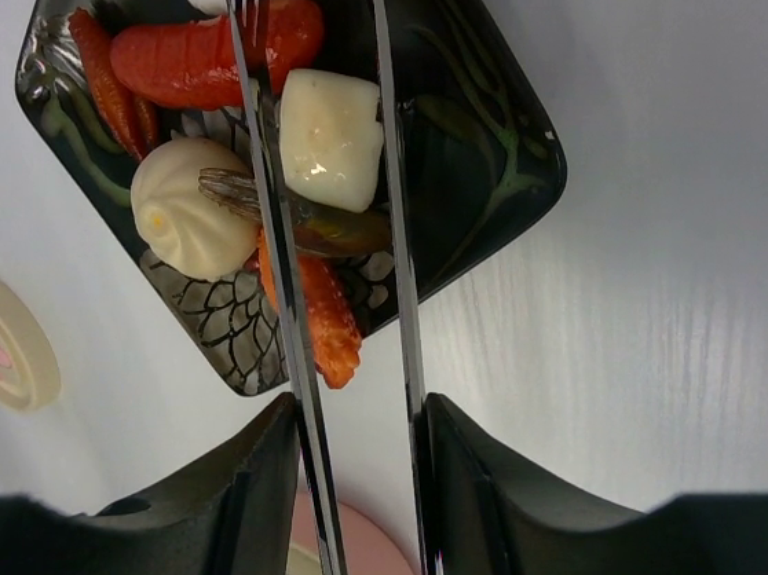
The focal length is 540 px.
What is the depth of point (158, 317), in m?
0.32
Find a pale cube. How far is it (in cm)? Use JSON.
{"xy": [332, 136], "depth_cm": 17.4}
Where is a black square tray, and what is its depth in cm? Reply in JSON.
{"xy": [501, 150], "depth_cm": 16.4}
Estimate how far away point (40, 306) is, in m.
0.38
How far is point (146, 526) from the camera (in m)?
0.06
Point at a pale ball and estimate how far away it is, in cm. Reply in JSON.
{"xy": [192, 205], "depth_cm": 20.6}
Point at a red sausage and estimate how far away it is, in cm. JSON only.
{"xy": [205, 61], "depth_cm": 18.4}
